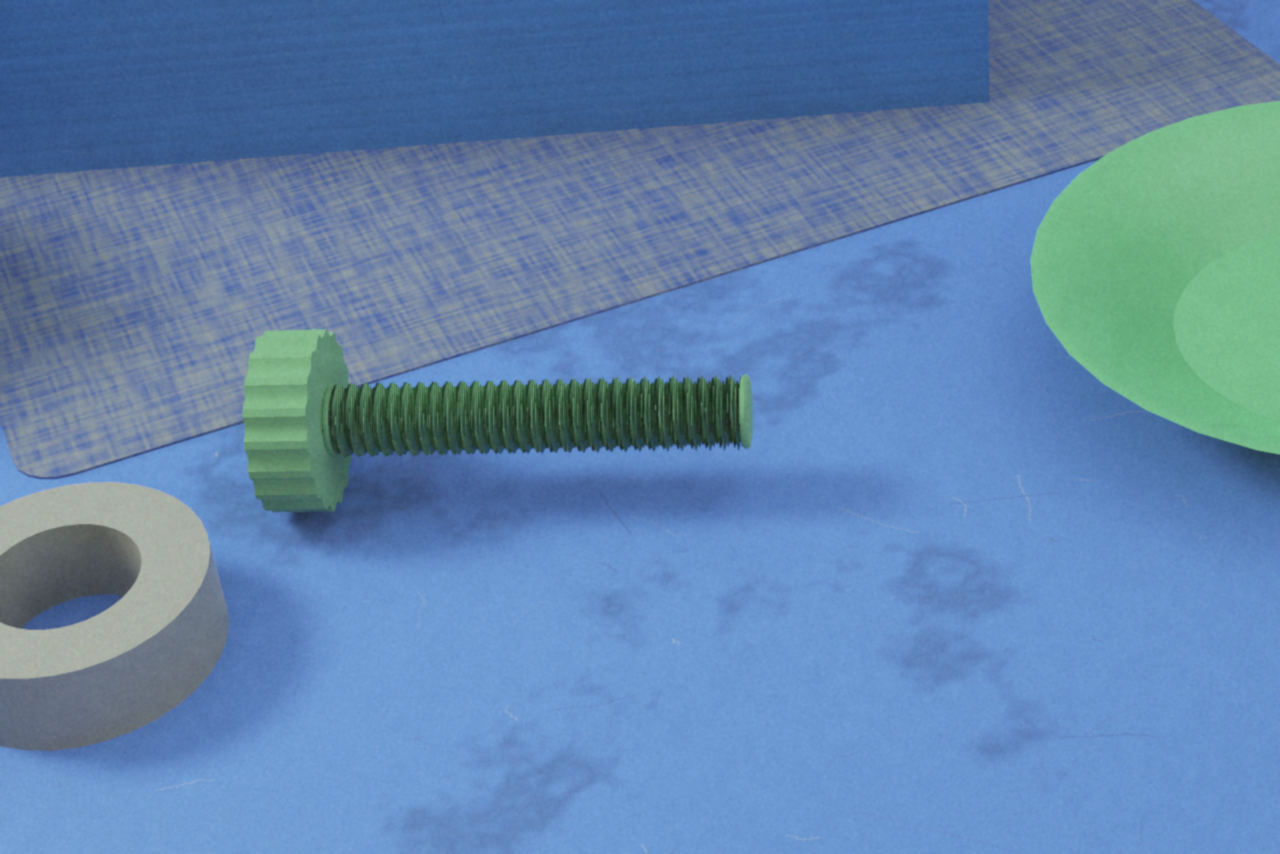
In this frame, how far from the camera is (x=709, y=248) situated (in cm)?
59.0

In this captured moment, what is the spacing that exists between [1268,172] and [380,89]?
8.79 inches

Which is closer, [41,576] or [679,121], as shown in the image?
[41,576]

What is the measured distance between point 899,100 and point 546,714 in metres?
0.231

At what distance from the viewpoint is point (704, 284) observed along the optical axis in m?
0.580

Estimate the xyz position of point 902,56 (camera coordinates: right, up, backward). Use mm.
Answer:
(67, 94, -625)

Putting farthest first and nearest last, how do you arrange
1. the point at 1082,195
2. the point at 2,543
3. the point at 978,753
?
the point at 1082,195
the point at 2,543
the point at 978,753

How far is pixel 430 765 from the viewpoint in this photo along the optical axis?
0.461 metres

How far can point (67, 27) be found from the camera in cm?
62.4

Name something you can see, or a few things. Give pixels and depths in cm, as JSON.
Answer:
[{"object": "bolt", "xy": [345, 419], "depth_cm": 51.2}]

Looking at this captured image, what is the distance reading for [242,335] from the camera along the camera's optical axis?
0.581 meters

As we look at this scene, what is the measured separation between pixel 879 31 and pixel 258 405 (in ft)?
0.675

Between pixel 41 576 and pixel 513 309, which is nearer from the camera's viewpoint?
pixel 41 576

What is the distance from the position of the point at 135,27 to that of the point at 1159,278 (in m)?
0.264

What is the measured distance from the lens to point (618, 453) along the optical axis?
20.91 inches

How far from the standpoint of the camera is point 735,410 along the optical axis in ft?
1.642

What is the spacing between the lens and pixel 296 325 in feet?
1.908

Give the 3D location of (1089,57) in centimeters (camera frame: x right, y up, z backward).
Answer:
(11.8, 9.7, -64.5)
